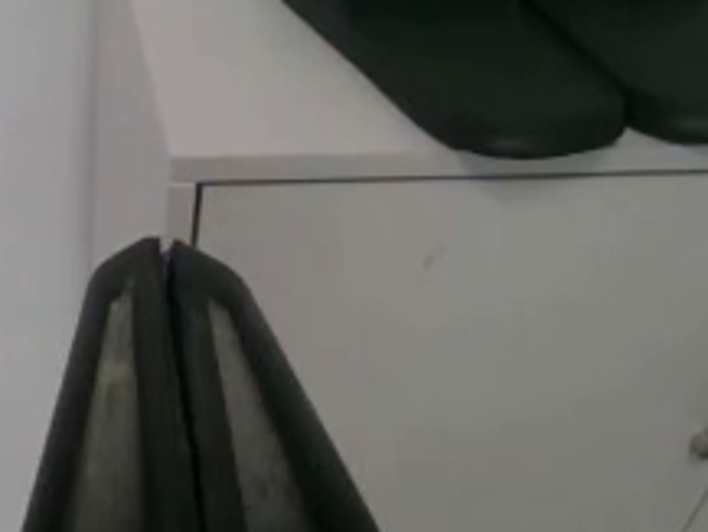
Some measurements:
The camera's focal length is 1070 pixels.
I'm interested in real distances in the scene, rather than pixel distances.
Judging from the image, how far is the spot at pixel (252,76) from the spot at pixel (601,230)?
approx 118 millimeters
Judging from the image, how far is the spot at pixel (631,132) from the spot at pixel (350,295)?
approx 95 millimeters
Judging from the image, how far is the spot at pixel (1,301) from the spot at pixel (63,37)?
approx 172 millimeters
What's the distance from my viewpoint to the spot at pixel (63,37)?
Its depth is about 528 millimeters.
